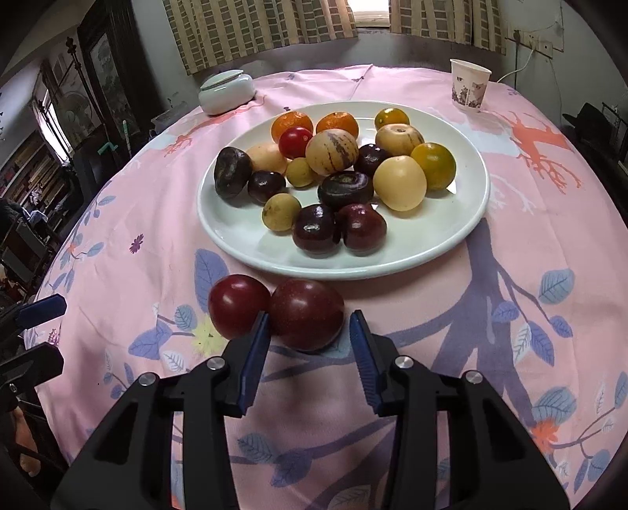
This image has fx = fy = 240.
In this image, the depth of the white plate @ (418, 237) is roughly 151 mm.
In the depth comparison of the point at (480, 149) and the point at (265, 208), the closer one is the point at (265, 208).
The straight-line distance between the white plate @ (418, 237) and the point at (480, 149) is 176 mm.
